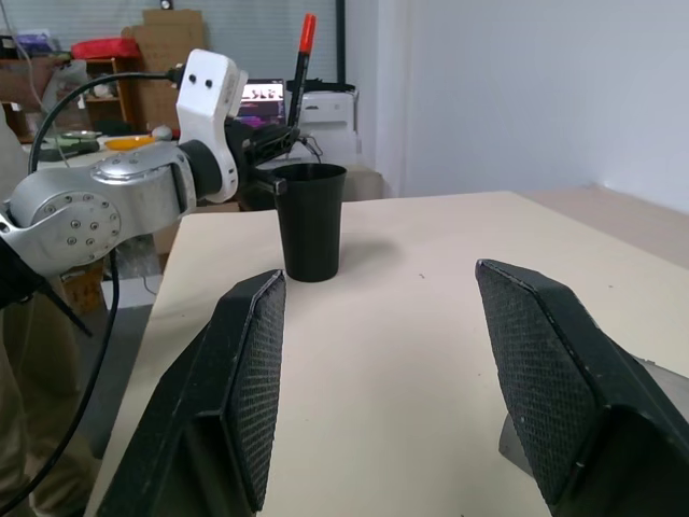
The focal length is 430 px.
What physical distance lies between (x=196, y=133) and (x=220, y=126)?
0.021 m

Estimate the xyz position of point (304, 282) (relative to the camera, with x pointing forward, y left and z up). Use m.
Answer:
(0.459, 0.037, -0.027)

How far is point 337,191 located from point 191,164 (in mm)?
152

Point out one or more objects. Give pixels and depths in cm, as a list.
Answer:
- dark cup [310,221]: 42.2 cm

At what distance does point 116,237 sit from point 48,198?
4.9cm

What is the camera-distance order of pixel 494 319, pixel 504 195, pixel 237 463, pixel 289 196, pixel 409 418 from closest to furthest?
pixel 237 463
pixel 494 319
pixel 409 418
pixel 289 196
pixel 504 195

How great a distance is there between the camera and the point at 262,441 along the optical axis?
0.241ft

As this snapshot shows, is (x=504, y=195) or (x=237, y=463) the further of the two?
(x=504, y=195)

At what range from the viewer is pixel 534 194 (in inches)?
29.97

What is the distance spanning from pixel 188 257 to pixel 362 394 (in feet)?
1.034

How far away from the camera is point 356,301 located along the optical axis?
42.1 centimetres

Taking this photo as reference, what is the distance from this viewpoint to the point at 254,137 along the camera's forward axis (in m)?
0.382

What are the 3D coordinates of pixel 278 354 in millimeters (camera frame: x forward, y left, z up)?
(89, 13, -21)

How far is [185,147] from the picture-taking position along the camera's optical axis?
339 mm

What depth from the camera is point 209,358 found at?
6.6 centimetres

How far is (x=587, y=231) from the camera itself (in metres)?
0.594

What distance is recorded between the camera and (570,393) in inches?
2.49

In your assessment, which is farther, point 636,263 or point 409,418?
point 636,263
